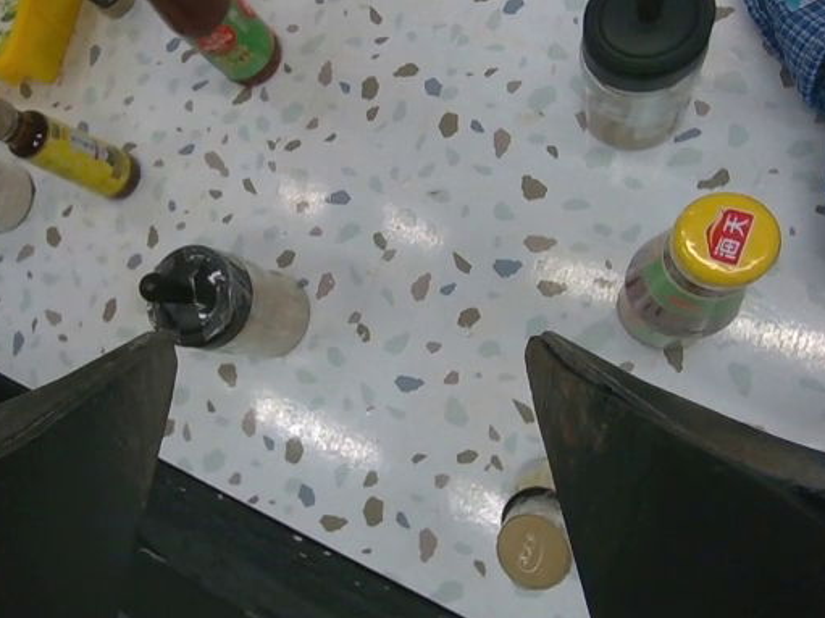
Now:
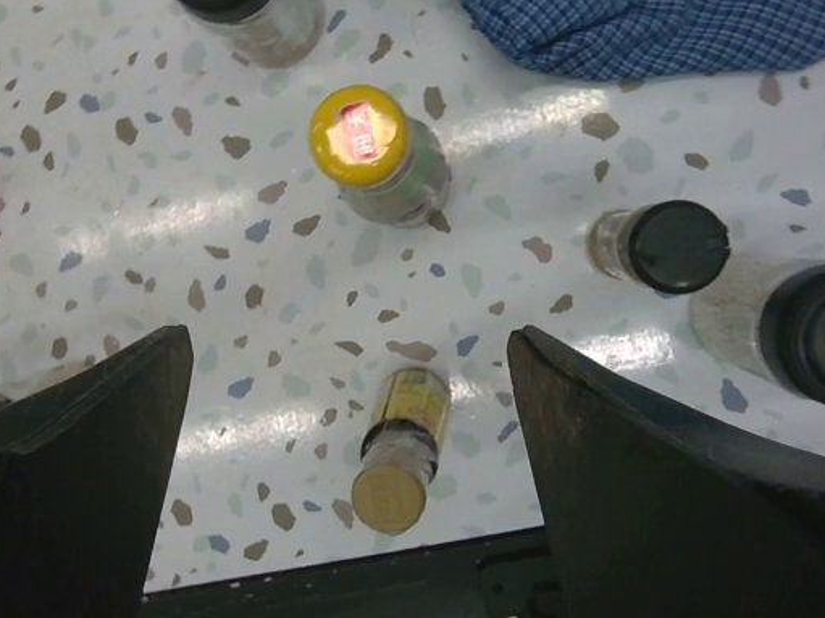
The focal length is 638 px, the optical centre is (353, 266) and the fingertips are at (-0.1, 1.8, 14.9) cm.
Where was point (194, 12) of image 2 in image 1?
[589, 62]
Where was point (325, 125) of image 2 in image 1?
[702, 214]
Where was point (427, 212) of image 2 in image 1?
[672, 341]
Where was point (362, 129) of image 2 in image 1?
[735, 236]
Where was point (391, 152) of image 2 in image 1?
[749, 269]
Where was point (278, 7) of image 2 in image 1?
[656, 97]
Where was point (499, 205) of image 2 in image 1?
[742, 377]
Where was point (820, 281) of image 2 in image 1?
out of view
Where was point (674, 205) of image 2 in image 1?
out of view
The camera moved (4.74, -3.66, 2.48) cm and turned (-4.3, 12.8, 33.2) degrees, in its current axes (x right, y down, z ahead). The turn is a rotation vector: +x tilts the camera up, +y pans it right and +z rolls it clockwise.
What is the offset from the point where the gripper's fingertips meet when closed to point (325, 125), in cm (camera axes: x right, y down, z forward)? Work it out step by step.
Match in image 1: (702, 214)
Lens distortion: small
Corrected for the turn = (702, 214) rotated by (4.3, -12.8, -33.2) degrees = (456, 40)
Shift in x = 456 − 325 = 131 px
Pixels from centre = 456 − 353 = 103 px
Depth = (focal length × move right − pixels from centre × move ahead) / shift = (638 × 4.74 − 103 × 2.48) / 131 = (3024.12 − 255.44) / 131 = 2768.68 / 131 = 21.1 cm
Right of the camera = (x − centre x) × depth / focal length = (325 − 353) × 21.1 / 638 = -0.9 cm
Down from the camera = (y − centre y) × depth / focal length = (125 − 266) × 21.1 / 638 = -4.7 cm
Offset = (right, down, depth) − fingertips = (-0.9, -4.7, 21.1) − (-0.1, 1.8, 14.9) = (-0.8, -6.5, 6.2) cm
Between the fingers? no
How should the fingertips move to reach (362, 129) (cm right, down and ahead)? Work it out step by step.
Match in image 1: (735, 236)
Lens distortion: small
Corrected for the turn = (735, 236) rotated by (4.3, -12.8, -33.2) degrees = (490, 43)
Shift in x = 490 − 362 = 128 px
Pixels from centre = 490 − 353 = 137 px
Depth = (focal length × move right − pixels from centre × move ahead) / shift = (638 × 4.74 − 137 × 2.48) / 128 = (3024.12 − 339.76) / 128 = 2684.36 / 128 = 21.0 cm
Right of the camera = (x − centre x) × depth / focal length = (362 − 353) × 21.0 / 638 = 0.3 cm
Down from the camera = (y − centre y) × depth / focal length = (129 − 266) × 21.0 / 638 = -4.5 cm
Offset = (right, down, depth) − fingertips = (0.3, -4.5, 21.0) − (-0.1, 1.8, 14.9) = (0.4, -6.3, 6.1) cm
Between the fingers? no
